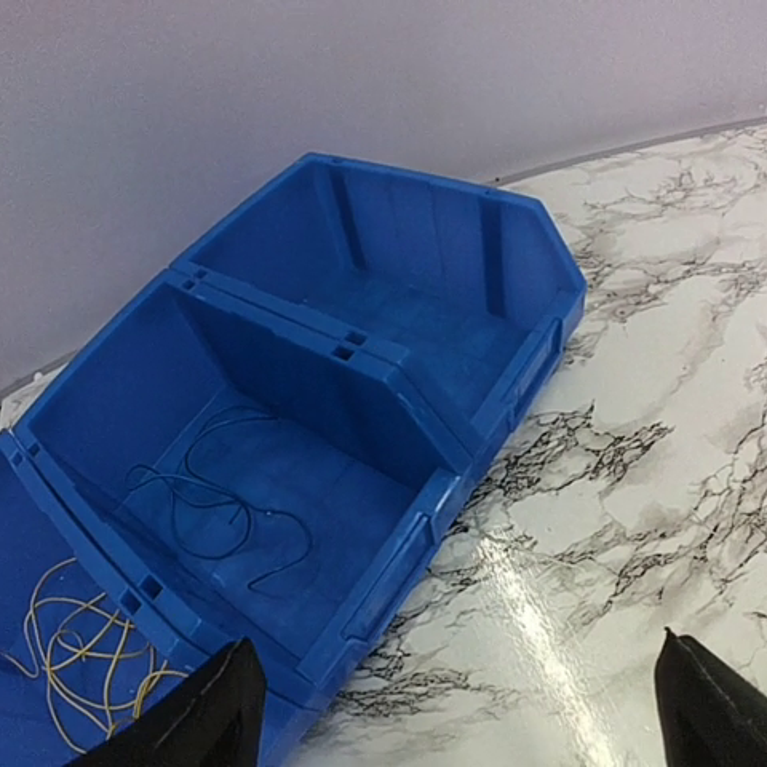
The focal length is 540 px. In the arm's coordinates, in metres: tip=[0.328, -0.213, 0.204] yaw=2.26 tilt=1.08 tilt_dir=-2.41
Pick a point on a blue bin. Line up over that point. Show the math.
Blue bin: pixel (453, 278)
Where the gripper would land: (493, 719)
Gap right in the picture ~ -0.015 m
Gap up in the picture ~ 0.301 m
Picture right, in the arm's axes = (cos(yaw), sin(yaw)) = (cos(2.26), sin(2.26)) = (-0.636, 0.772)
Picture up, in the arm's axes = (-sin(yaw), cos(yaw)) = (-0.772, -0.636)
Move = gap right * picture right + gap up * picture up = -0.015 * (-0.636, 0.772) + 0.301 * (-0.772, -0.636) = (-0.223, -0.203) m
Goal = tip + move = (0.328, -0.213) + (-0.223, -0.203) = (0.105, -0.416) m
Length of the move = sqrt((-0.223)**2 + (-0.203)**2) = 0.302 m
Already lined up (within 0.02 m)? 0.302 >= 0.02, so no
